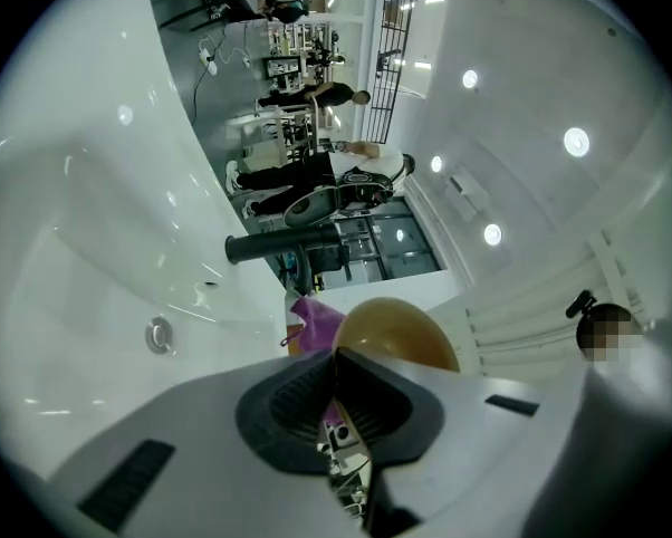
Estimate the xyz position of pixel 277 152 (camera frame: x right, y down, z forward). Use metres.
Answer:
(-0.530, -1.062, 1.295)

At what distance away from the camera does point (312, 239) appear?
24.6 cm

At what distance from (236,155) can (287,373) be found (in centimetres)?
159.0

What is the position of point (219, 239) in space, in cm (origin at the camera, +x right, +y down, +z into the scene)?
(-16.3, -4.1, 20.5)

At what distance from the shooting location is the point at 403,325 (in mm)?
141

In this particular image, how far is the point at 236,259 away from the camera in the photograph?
23.5 centimetres

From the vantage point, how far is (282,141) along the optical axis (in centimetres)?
125.1

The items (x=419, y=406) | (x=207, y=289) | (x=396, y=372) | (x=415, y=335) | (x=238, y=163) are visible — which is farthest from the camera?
(x=238, y=163)

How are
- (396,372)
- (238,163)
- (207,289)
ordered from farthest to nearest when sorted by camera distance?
(238,163)
(207,289)
(396,372)

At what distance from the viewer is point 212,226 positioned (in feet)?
0.61

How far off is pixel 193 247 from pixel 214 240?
45mm

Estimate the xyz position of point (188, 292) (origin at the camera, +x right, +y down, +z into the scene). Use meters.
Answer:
(-0.153, 0.026, 0.140)

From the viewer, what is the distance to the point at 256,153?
1256mm

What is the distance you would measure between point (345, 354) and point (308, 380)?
0.091ft

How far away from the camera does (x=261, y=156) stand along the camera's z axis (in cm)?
128.5

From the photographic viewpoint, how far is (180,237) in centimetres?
13.0

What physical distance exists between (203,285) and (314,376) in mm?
174

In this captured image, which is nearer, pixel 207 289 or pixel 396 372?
pixel 396 372

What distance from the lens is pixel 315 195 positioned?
40.63 inches

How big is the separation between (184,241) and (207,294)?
70mm

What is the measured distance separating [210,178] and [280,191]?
3.357 feet

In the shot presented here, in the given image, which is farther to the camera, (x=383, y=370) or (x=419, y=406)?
(x=383, y=370)

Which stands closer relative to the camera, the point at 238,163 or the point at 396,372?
the point at 396,372
